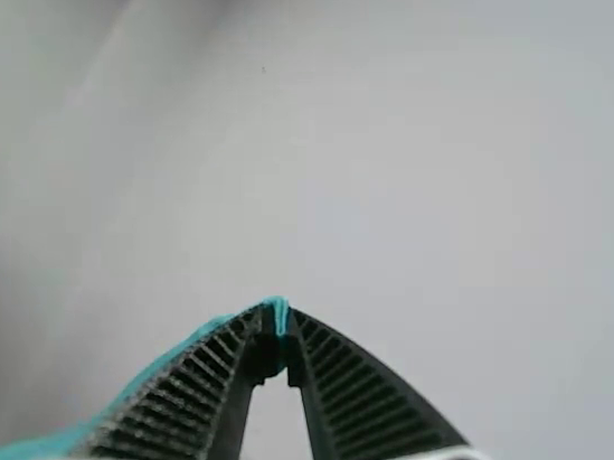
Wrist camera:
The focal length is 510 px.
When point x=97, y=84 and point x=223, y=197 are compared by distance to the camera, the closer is point x=223, y=197.
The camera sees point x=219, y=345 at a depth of 4.4 inches.
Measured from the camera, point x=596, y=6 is 20.9 inches away.
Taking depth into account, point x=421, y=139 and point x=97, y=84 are 22.2 inches apart.
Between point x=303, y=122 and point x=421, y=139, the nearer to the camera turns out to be point x=421, y=139.
